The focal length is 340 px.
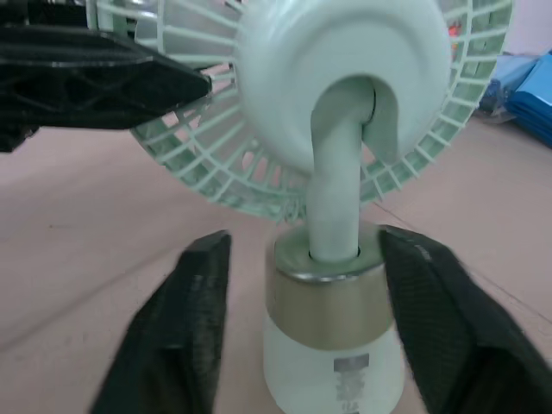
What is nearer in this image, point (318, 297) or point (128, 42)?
point (128, 42)

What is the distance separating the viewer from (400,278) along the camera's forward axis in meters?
0.09

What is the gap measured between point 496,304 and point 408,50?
5.7 centimetres

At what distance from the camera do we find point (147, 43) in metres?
0.09

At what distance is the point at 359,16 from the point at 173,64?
0.163 feet

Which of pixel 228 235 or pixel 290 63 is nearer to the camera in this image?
pixel 290 63

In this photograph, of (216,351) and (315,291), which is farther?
(315,291)

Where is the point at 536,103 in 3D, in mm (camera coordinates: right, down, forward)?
(248, -105, 317)

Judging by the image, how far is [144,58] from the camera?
0.283ft

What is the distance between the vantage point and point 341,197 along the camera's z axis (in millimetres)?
110

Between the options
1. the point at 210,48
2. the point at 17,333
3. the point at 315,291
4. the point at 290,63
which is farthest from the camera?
the point at 17,333

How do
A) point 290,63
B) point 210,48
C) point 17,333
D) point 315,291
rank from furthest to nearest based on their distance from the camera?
point 17,333, point 315,291, point 210,48, point 290,63

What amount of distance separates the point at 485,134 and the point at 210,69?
36.3 cm

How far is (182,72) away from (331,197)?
0.06 meters

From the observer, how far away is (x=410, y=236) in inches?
3.45

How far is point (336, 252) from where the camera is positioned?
12.5cm

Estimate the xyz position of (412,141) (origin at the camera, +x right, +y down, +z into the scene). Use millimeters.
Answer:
(36, -19, 88)

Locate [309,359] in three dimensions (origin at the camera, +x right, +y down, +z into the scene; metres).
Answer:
(0.013, 0.059, 0.135)

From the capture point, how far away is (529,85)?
32.9cm

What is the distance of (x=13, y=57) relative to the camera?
0.257 ft

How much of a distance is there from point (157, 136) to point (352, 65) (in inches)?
2.50

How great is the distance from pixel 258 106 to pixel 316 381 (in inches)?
4.47

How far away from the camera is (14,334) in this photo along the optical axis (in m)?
0.22
